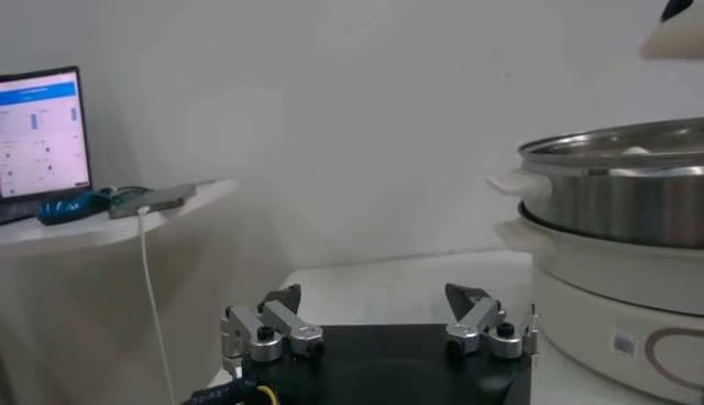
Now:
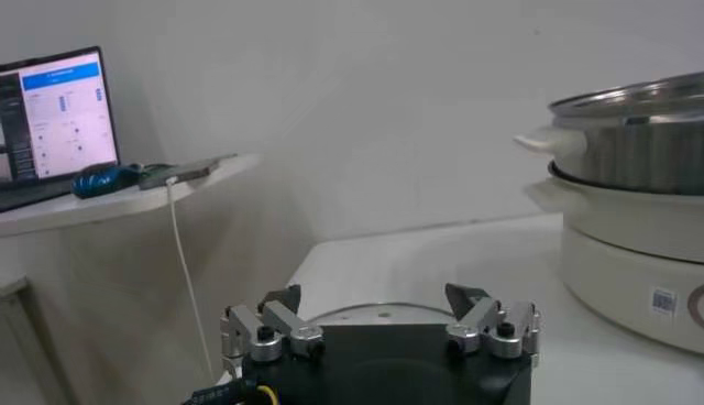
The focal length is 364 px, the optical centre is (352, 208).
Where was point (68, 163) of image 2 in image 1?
[36, 182]
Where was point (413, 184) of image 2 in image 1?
[390, 214]
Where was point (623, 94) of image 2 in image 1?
[587, 138]
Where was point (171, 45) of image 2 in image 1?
[152, 68]
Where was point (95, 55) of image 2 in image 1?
[72, 75]
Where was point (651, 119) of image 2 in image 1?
[610, 172]
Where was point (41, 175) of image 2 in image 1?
[5, 194]
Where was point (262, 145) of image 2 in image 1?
[240, 171]
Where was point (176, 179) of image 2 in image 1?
[148, 209]
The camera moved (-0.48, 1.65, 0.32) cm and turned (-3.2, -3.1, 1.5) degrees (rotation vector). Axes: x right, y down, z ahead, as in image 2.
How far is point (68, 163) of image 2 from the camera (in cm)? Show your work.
In image 1: (36, 182)
Lens distortion: small
Corrected for the turn = (36, 182) rotated by (3.2, 3.1, -1.5) degrees = (67, 171)
Disparity in y = 171 - 163 = 8 px, too small to triangulate
Depth ~ 72.5 cm
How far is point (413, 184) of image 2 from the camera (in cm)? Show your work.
In image 1: (390, 214)
Lens distortion: small
Corrected for the turn = (390, 214) rotated by (3.2, 3.1, -1.5) degrees = (410, 192)
Disparity in y = 192 - 184 = 8 px, too small to triangulate
Depth ~ 71.6 cm
